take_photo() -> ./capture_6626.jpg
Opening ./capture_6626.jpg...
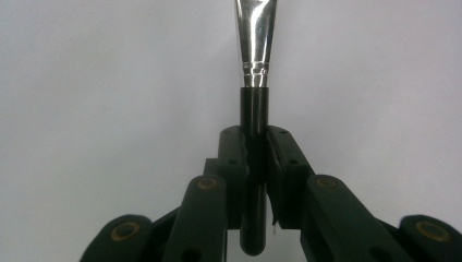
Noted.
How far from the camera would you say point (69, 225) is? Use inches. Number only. 5
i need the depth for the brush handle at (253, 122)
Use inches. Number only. 3
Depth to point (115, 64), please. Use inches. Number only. 5
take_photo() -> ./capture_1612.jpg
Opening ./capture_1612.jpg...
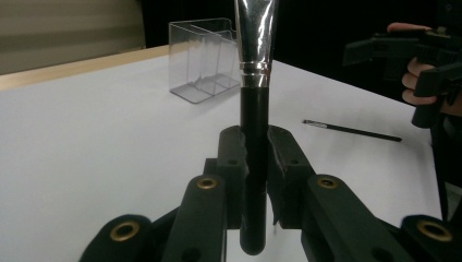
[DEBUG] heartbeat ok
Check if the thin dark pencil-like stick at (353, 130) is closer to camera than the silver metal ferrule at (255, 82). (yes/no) No.
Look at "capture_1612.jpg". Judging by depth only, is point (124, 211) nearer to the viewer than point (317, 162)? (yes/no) Yes.
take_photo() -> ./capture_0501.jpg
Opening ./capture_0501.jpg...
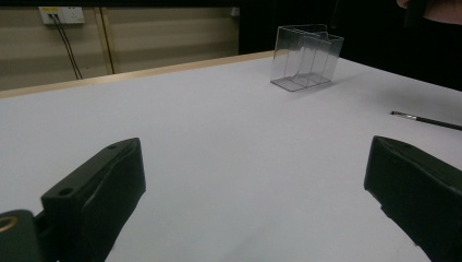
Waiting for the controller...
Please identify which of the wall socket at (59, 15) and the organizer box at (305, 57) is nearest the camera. organizer box
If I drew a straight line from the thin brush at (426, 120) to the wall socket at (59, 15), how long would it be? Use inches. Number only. 58
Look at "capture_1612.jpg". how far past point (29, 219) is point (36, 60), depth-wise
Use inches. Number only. 43
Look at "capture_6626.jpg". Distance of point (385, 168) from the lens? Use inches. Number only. 6
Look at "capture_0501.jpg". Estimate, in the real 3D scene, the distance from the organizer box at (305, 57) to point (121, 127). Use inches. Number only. 12
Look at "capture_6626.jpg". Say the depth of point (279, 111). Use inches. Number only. 6
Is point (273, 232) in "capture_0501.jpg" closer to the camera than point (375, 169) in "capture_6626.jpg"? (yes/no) No.
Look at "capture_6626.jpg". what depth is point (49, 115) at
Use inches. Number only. 5
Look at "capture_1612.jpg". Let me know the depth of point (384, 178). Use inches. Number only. 11
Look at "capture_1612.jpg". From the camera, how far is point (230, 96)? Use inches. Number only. 15
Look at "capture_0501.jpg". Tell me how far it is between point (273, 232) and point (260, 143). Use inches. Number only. 5
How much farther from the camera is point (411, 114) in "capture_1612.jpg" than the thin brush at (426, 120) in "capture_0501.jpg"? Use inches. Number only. 3
